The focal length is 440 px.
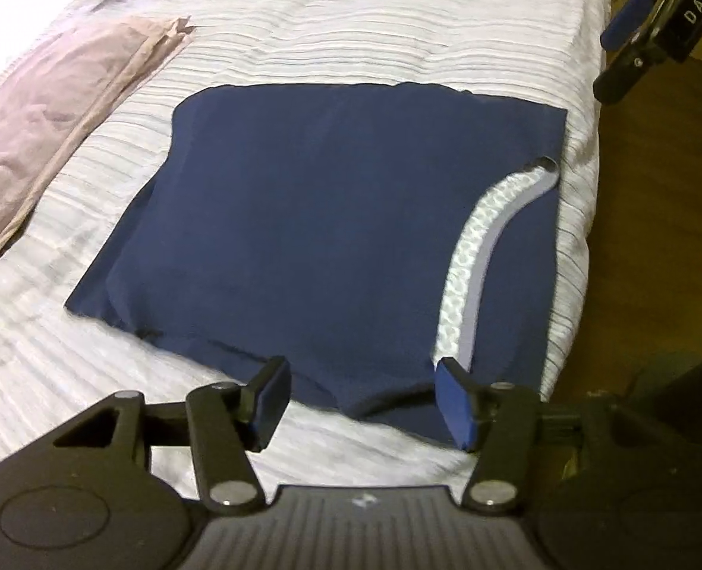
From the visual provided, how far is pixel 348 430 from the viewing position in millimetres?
311

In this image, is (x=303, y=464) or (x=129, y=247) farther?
(x=129, y=247)

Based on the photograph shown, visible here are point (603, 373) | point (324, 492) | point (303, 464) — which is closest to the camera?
point (324, 492)

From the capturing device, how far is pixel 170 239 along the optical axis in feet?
1.362

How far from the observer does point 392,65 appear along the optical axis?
507mm

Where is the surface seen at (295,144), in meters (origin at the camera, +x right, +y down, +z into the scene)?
(-0.059, -0.146, 0.445)

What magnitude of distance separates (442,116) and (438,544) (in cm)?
42.2

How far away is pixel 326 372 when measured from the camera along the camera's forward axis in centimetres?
33.2

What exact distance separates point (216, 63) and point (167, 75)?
85 millimetres

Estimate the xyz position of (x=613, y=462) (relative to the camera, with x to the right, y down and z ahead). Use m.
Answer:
(0.044, 0.030, 0.060)

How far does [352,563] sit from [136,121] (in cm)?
64.3

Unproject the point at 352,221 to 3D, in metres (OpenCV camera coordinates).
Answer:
(0.001, -0.056, 0.391)

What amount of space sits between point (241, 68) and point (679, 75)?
5.461ft

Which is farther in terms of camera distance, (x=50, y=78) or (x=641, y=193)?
(x=641, y=193)

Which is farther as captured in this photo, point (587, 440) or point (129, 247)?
point (129, 247)

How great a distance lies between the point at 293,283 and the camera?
377 mm

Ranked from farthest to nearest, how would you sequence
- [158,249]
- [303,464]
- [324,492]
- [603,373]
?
1. [603,373]
2. [158,249]
3. [303,464]
4. [324,492]

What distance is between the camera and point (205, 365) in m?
0.354

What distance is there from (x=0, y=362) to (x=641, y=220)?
4.521 ft

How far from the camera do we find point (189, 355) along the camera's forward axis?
36.0cm

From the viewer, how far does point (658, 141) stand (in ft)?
3.639

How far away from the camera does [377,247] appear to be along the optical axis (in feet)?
1.232

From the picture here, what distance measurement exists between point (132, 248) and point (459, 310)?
32.1 cm
